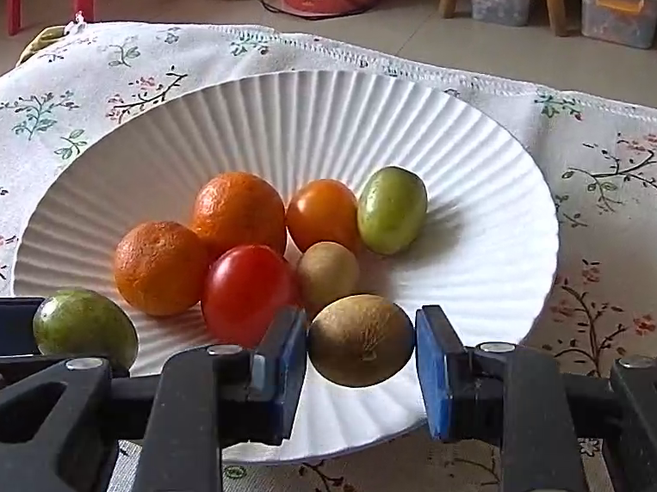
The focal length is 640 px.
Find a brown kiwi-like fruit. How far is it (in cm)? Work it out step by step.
Pixel: (362, 338)
Opposite edges: (362, 294), (362, 387)
Size in the image = 387 - 294 = 93 px
Actual size ≈ 1.9 cm
Distance from the camera = focal length × actual size / size in the image = 640 × 1.9 / 93 = 13.1 cm
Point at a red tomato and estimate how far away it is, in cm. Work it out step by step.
Pixel: (249, 296)
Opposite edges: (209, 332), (278, 253)
Size in the image = √((278 - 209)² + (332 - 253)²) = 105 px
Actual size ≈ 3.7 cm
Distance from the camera = focal length × actual size / size in the image = 640 × 3.7 / 105 = 22.6 cm
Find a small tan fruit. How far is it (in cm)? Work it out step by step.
Pixel: (327, 272)
Opposite edges: (298, 288), (356, 258)
Size in the image = √((356 - 298)² + (288 - 258)²) = 65 px
Actual size ≈ 2.4 cm
Distance from the camera = focal length × actual size / size in the image = 640 × 2.4 / 65 = 23.6 cm
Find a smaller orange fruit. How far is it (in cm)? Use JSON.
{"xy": [323, 214], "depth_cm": 25.0}
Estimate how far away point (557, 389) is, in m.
0.082
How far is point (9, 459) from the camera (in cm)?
5.8
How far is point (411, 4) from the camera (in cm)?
126.0
